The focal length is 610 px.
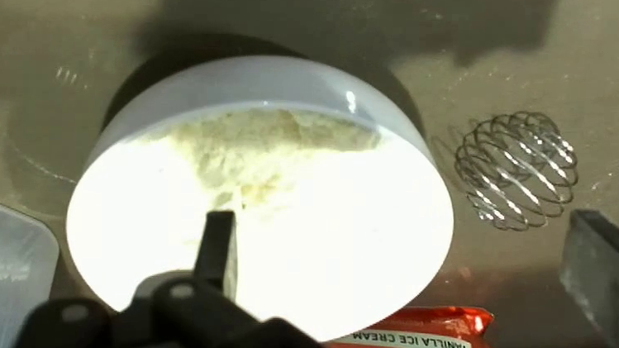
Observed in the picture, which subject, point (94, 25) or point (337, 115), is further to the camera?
point (94, 25)

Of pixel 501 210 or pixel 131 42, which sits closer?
pixel 131 42

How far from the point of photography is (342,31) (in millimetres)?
269

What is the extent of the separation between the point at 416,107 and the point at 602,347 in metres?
0.30

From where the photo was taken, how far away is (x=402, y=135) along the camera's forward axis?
0.23m

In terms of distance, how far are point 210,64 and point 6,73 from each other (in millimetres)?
106

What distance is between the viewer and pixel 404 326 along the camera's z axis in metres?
0.41

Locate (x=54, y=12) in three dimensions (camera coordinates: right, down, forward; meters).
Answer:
(-0.107, -0.068, 0.252)

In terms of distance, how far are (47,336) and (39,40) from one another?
19.7cm

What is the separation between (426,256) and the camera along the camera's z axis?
0.27m

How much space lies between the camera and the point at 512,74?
0.29 m

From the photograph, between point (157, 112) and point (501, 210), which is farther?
point (501, 210)

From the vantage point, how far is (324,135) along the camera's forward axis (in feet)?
0.73

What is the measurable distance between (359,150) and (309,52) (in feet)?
0.23

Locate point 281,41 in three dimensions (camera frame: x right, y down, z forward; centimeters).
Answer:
(-1.3, -5.9, 27.0)

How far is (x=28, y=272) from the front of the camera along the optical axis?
0.32 meters

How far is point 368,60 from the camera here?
280 mm
